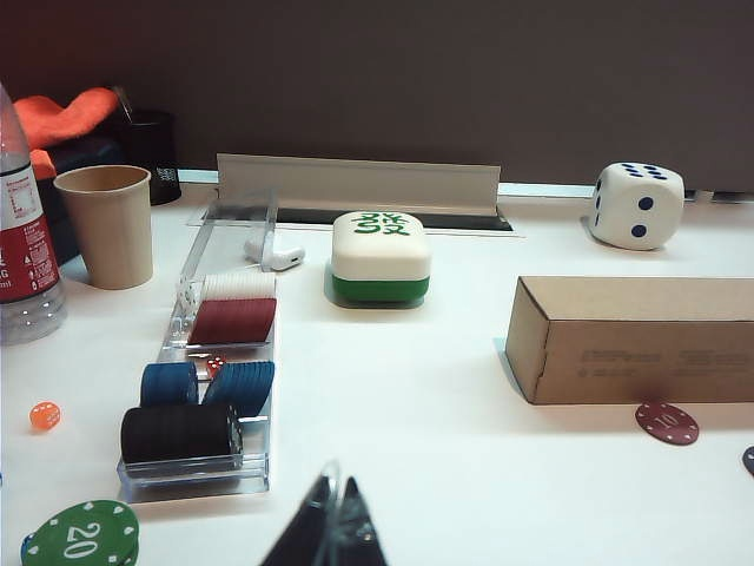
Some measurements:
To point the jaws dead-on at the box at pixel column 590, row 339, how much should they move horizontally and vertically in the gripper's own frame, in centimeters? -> Right by 13.9 cm; down by 11.9 cm.
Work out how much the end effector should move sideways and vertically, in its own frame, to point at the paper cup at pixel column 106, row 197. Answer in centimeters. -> Left by 22.0 cm; down by 6.9 cm.
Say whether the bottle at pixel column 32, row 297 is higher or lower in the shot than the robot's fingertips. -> Higher.
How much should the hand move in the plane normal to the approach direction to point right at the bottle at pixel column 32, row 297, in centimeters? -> Left by 25.2 cm; down by 11.9 cm.
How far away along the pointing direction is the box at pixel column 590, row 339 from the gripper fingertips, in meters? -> 0.223 m.
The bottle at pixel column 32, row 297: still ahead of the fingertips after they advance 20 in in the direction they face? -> No.
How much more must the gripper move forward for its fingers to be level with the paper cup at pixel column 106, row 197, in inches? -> 13.6 in.
